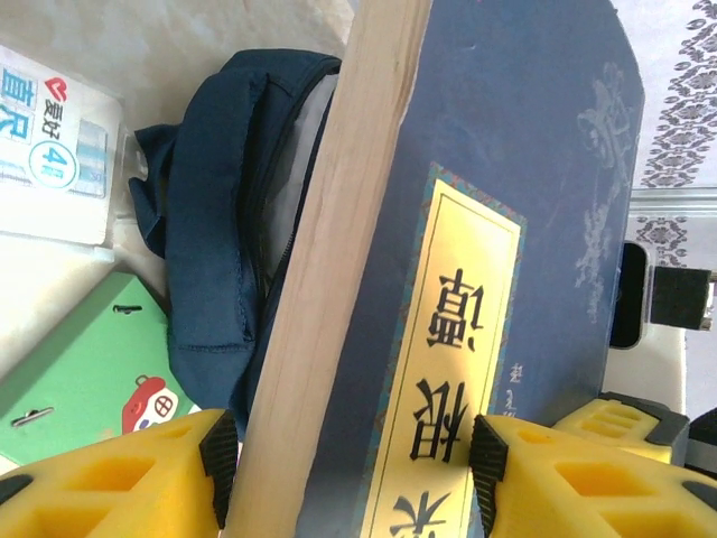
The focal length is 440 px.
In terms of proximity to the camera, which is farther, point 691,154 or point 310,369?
point 691,154

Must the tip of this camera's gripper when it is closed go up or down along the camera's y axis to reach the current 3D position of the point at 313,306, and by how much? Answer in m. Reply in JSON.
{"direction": "up", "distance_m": 0.029}

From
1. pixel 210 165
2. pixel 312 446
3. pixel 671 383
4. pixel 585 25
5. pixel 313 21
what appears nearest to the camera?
pixel 312 446

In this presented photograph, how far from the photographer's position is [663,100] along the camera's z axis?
21.51 inches

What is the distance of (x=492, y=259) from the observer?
0.094 metres

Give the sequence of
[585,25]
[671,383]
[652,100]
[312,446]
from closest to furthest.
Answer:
1. [312,446]
2. [585,25]
3. [671,383]
4. [652,100]

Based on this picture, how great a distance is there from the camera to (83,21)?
208mm

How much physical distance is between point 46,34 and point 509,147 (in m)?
0.212

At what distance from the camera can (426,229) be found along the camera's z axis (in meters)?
0.080

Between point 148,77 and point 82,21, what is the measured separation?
0.039 meters

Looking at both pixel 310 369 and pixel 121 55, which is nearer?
pixel 310 369

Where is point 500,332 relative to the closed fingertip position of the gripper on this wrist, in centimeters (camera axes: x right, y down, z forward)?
(3.2, -2.1, 0.4)

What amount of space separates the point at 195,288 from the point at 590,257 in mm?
175

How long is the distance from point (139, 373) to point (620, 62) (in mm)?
245

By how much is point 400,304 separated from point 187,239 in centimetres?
16.4

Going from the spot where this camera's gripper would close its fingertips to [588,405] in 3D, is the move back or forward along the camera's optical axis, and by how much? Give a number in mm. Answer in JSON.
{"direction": "forward", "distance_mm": 45}

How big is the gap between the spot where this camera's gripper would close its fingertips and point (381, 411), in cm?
2.1

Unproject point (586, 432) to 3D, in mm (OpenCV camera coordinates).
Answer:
(63, 43, 117)

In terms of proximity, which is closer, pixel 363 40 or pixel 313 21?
pixel 363 40

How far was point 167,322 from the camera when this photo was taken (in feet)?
0.796

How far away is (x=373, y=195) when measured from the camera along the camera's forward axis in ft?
0.237

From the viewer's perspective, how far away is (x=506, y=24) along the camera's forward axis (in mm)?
95

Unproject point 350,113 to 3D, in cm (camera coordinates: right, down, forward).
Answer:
(0.0, -2.8, 7.7)

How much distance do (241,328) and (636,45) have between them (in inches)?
20.66

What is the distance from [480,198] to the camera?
90mm

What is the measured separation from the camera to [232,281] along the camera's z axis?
8.69 inches

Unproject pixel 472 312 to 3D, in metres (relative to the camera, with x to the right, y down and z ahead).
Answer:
(0.025, 0.008, 0.090)
